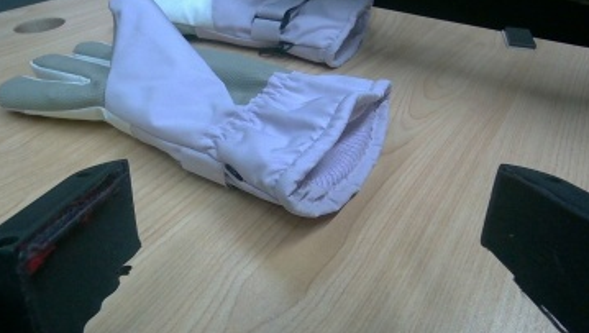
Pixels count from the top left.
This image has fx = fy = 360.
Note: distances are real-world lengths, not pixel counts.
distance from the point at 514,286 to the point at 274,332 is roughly 9.6 cm
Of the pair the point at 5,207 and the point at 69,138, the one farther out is the point at 69,138.
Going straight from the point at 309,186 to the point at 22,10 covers 46.4 cm.
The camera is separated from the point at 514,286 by 14.4 cm.
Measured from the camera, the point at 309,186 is 15.7 cm away.
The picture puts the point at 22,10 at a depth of 40.9 cm.
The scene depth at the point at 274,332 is 12.7 cm.
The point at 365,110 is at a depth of 18.1 cm.
